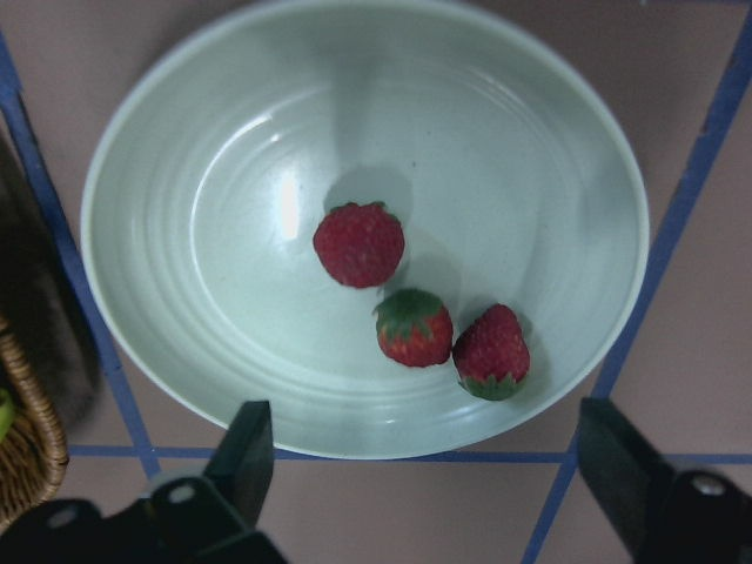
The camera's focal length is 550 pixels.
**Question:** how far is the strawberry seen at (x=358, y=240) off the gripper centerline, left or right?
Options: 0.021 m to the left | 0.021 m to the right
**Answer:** 0.021 m to the left

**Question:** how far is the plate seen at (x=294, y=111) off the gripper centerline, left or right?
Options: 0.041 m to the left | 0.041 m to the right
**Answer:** 0.041 m to the left

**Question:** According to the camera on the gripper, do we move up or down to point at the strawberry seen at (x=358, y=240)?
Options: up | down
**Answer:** up

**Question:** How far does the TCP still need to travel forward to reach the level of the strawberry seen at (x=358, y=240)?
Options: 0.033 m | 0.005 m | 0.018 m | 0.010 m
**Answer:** 0.033 m

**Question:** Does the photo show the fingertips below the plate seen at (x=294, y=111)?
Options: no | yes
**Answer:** yes

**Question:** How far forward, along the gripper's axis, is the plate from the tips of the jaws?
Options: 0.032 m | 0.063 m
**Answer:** 0.032 m

